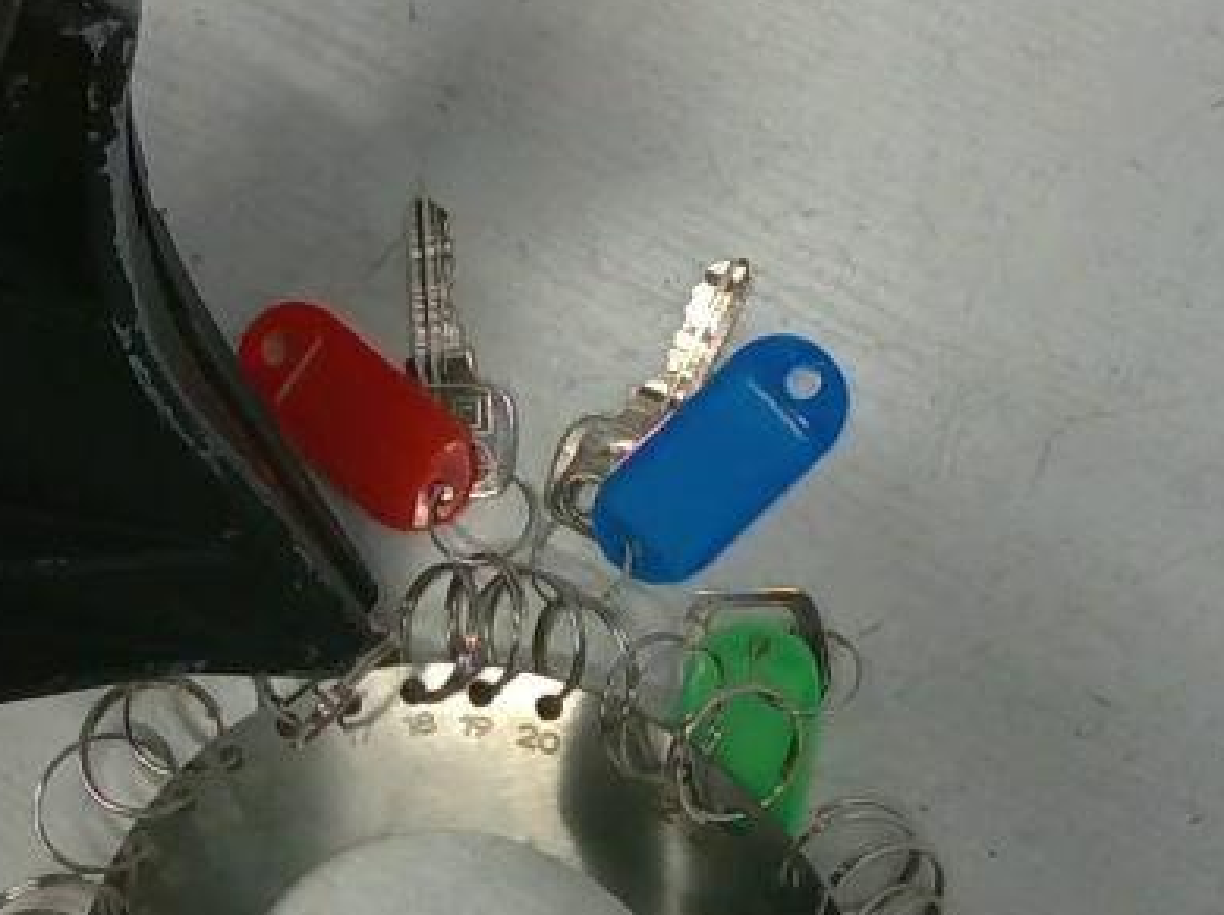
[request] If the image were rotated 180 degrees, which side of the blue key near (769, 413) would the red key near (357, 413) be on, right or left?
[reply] Right.
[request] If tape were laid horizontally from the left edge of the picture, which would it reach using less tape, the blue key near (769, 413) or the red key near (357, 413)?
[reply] The red key.
